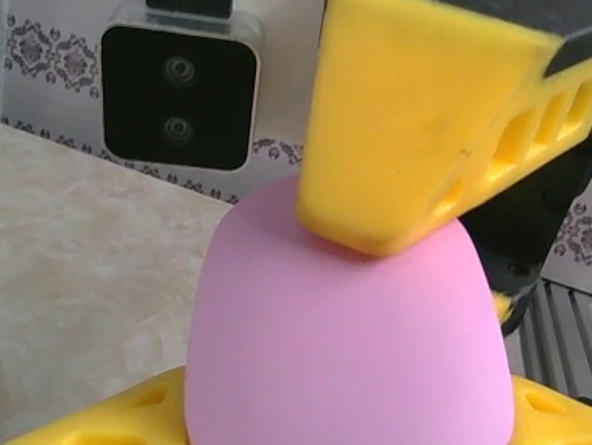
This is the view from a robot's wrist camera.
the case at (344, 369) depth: 7.2 centimeters
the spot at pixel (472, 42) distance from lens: 7.5 centimeters
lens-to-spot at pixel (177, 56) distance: 15.9 centimeters
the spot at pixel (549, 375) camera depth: 56.1 centimeters
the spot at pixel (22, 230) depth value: 56.3 centimeters
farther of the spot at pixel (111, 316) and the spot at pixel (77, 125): The spot at pixel (77, 125)
